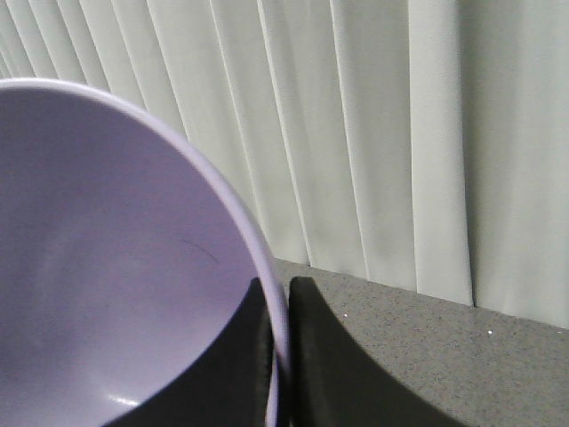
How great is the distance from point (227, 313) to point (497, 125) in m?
0.54

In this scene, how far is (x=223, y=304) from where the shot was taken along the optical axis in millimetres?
153

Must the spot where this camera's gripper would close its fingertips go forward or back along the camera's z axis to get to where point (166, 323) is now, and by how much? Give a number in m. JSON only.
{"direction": "forward", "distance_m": 0.044}

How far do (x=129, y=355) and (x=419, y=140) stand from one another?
1.843 ft

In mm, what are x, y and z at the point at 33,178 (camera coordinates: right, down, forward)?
(-85, -7, 151)

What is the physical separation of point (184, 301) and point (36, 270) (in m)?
0.06

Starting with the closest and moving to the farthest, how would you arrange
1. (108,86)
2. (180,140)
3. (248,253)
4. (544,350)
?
(180,140)
(248,253)
(544,350)
(108,86)

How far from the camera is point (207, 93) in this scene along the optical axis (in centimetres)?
87.9

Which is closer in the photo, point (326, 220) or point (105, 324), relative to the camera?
point (105, 324)

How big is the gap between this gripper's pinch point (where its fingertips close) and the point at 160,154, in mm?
61

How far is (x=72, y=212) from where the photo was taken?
0.16 metres

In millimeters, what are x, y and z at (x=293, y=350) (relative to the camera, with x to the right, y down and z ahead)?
(2, 32, 93)

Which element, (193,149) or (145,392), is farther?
(145,392)

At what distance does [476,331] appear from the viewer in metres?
0.66

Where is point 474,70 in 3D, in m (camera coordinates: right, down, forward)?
(0.240, -0.160, 0.557)

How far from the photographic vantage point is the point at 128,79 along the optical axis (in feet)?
3.24

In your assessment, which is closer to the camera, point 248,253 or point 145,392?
point 248,253

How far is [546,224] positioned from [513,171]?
89 millimetres

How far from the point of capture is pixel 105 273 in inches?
6.67

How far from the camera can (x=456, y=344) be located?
64.8 centimetres

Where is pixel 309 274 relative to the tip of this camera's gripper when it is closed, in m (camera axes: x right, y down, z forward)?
(0.053, 0.128, 0.784)

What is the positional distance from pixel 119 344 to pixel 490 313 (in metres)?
0.66

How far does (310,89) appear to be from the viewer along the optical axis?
0.72m

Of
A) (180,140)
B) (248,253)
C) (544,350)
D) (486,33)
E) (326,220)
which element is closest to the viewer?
(180,140)

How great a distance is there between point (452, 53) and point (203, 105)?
1.699 feet

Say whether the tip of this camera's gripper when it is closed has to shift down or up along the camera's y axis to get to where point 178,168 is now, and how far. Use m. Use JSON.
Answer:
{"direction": "up", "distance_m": 0.039}

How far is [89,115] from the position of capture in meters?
0.13
